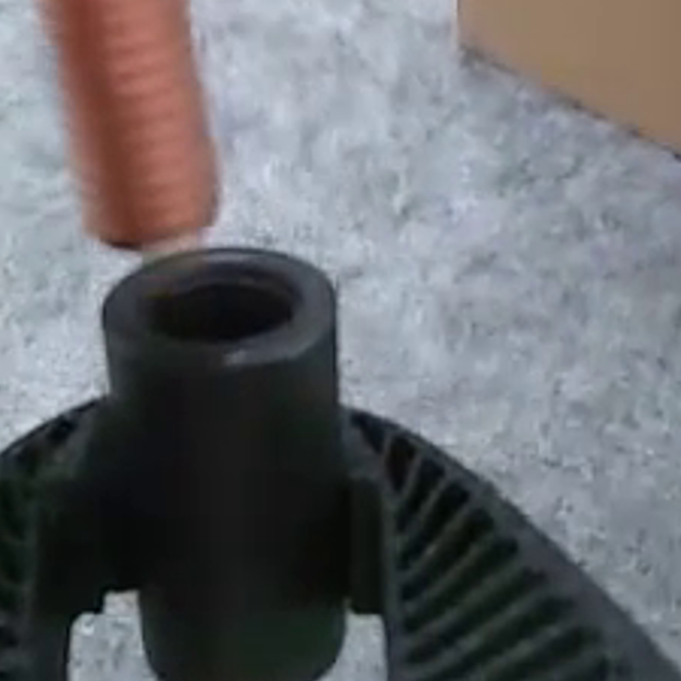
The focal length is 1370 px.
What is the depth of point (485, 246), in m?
0.220
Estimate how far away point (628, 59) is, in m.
0.218
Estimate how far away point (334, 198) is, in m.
0.227
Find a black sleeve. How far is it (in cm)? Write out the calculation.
Pixel: (228, 485)
Opposite edges: (77, 478), (352, 478)
Apparent size = 352 - 77 = 275 px
True size ≈ 2.4 cm
Distance = focal length * true size / apparent size = 1370 * 2.4 / 275 = 12.0 cm
